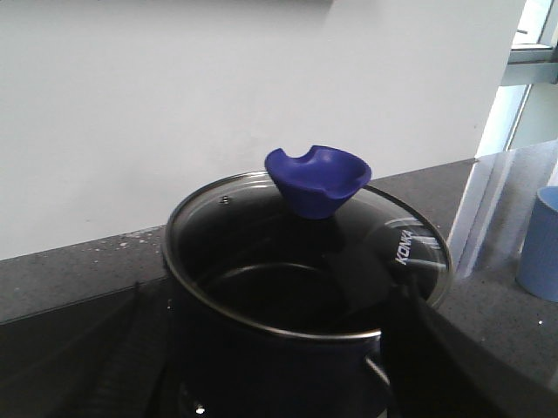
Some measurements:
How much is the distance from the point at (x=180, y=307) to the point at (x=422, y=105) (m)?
Around 0.556 metres.
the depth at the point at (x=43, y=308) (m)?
That's 0.390 metres.
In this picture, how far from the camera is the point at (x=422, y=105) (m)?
Roughly 0.665 metres.
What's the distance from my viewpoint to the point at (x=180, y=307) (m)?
Roughly 0.218 metres.
